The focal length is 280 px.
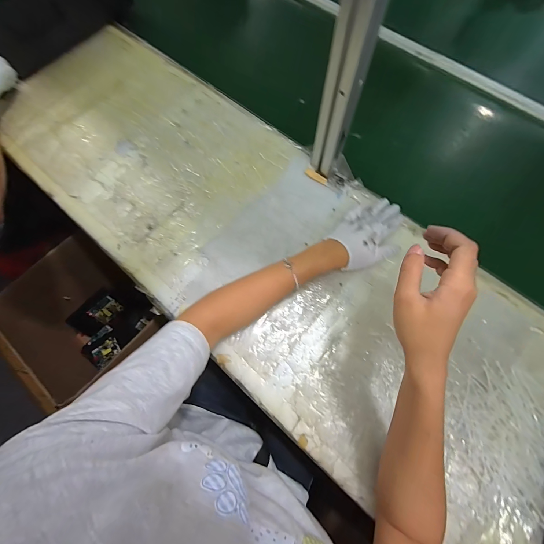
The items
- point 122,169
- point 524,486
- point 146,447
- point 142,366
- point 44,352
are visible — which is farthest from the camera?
point 44,352

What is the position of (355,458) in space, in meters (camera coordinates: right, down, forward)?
(0.120, 0.268, 0.396)

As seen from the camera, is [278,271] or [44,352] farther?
[44,352]

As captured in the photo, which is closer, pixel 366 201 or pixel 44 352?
pixel 366 201

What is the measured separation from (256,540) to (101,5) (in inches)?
44.65

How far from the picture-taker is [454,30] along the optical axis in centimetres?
97.7

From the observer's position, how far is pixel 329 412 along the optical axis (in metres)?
0.42

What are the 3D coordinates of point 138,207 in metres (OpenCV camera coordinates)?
(-0.264, -0.127, 0.545)

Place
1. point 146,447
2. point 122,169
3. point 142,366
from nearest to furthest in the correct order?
point 146,447
point 142,366
point 122,169

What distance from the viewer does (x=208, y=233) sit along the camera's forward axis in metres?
0.52

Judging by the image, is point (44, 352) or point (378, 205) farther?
point (44, 352)

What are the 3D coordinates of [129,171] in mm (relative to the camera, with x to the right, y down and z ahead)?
(-295, -207, 571)

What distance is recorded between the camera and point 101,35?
709 mm

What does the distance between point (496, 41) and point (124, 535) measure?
133.4 centimetres

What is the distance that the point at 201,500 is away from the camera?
24.5 cm

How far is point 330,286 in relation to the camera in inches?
18.99

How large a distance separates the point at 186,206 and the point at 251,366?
1.069 ft

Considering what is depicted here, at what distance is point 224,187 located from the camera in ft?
1.81

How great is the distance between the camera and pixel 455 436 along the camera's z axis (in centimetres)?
40.3

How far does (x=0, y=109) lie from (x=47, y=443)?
769 millimetres

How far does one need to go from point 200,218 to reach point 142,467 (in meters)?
0.40

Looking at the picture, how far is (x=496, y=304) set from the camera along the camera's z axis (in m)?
0.46

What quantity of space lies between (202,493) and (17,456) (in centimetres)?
14.9
